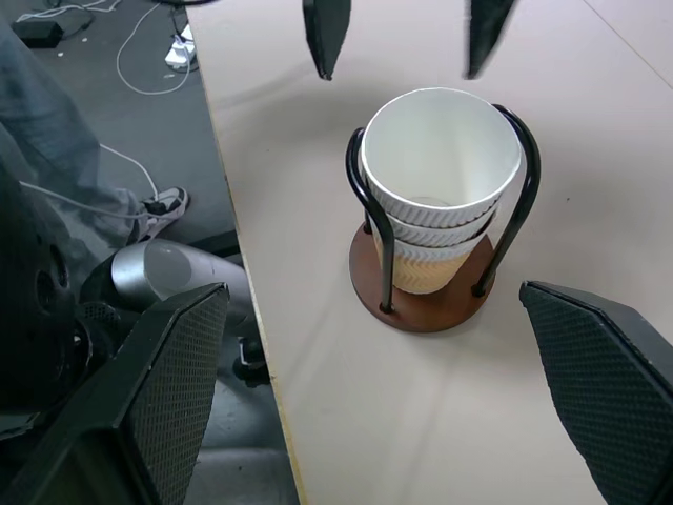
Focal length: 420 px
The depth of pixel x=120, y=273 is 43.2 centimetres.
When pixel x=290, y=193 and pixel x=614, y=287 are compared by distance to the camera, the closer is pixel x=614, y=287.
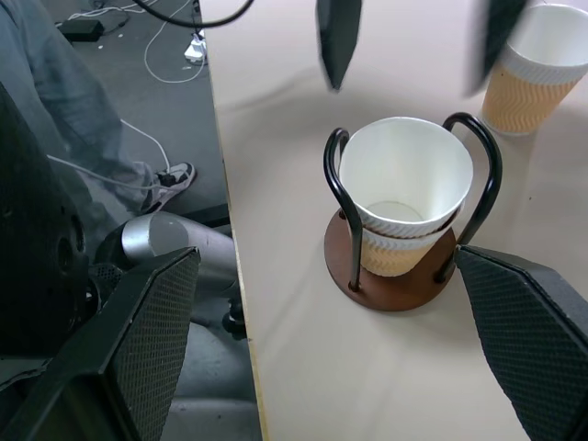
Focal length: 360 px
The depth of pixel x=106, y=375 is 5.6 centimetres.
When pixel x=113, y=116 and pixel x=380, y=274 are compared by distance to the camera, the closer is pixel x=380, y=274.
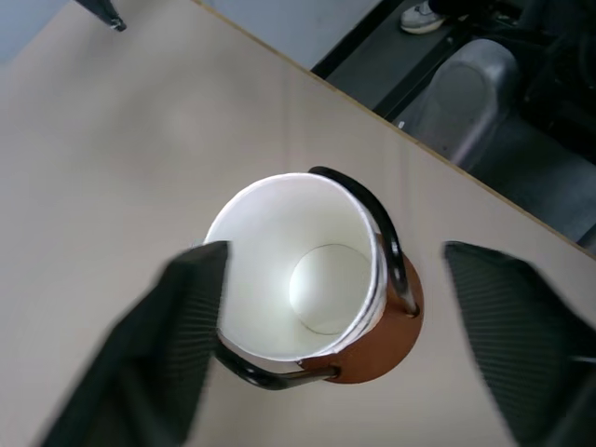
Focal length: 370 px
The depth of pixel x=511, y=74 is 39.1 centimetres.
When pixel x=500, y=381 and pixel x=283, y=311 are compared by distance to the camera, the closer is pixel x=500, y=381.
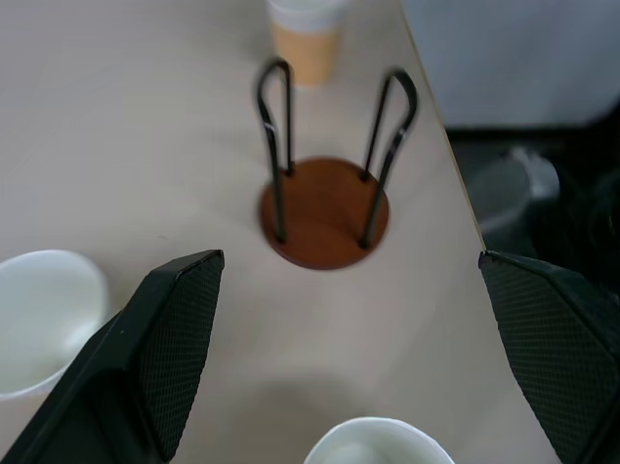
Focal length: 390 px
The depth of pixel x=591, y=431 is 6.3 centimetres.
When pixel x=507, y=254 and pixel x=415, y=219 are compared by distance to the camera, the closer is pixel x=507, y=254.
